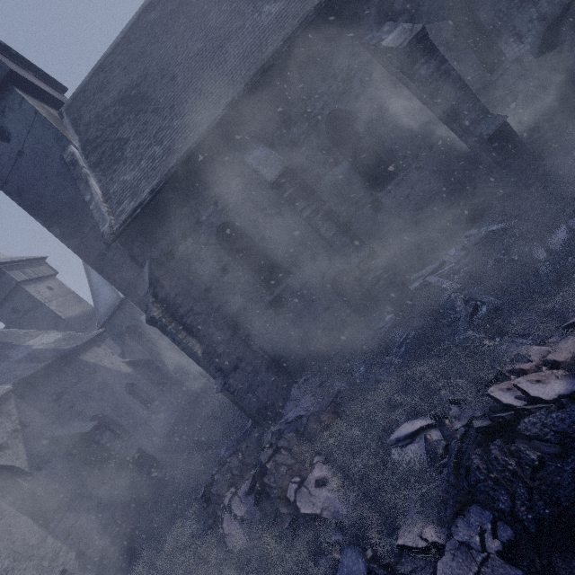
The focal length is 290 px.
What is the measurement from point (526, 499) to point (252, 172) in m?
8.18

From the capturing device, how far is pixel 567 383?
3.43m

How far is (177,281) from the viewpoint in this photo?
845cm

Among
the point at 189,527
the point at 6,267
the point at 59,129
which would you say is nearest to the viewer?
the point at 189,527

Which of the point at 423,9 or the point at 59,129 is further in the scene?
the point at 59,129

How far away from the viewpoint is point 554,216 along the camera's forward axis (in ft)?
19.4

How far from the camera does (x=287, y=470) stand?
5895mm

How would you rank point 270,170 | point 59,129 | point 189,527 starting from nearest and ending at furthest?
point 270,170
point 189,527
point 59,129

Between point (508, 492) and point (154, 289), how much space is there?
8038 millimetres

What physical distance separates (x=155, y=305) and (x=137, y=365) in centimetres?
1158

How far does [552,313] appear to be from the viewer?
4.43 meters

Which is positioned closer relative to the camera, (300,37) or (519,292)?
(519,292)

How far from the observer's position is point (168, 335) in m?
8.12

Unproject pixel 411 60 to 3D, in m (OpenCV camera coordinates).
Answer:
(2.91, -5.34, 6.76)

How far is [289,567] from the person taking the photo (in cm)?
463

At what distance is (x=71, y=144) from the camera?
9992mm

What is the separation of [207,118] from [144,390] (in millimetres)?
15099

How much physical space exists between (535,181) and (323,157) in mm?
5290

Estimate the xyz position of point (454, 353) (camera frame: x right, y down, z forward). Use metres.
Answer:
(3.00, 1.19, 5.18)

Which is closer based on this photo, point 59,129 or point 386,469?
point 386,469

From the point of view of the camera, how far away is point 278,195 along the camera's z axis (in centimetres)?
805

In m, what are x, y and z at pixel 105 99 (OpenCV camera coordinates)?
(-6.41, -6.63, 10.13)

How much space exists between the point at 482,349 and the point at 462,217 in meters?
5.34
